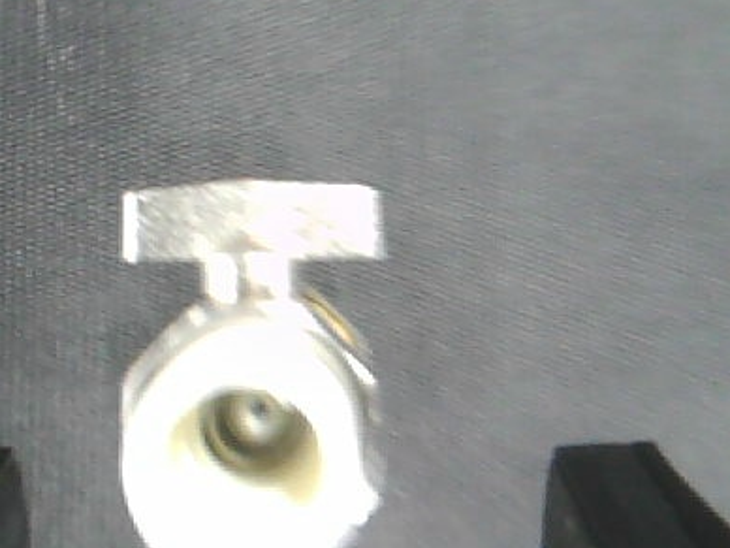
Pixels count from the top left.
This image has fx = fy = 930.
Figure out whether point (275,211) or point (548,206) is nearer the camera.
Point (275,211) is closer.
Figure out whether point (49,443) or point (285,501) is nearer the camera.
Point (285,501) is closer.
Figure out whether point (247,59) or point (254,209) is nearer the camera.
Point (254,209) is closer.
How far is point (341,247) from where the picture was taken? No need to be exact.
About 192 mm from the camera.
